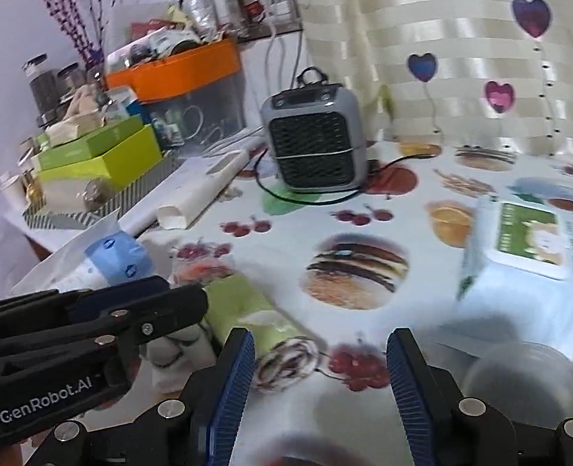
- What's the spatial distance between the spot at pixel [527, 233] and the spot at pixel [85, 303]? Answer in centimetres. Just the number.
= 27.5
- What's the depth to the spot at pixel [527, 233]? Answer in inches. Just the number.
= 8.4
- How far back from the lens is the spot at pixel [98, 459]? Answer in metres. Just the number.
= 0.063
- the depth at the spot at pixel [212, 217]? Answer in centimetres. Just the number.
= 47.6
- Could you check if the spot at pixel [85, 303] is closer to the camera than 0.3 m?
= Yes.
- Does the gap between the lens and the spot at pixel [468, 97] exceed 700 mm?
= No.
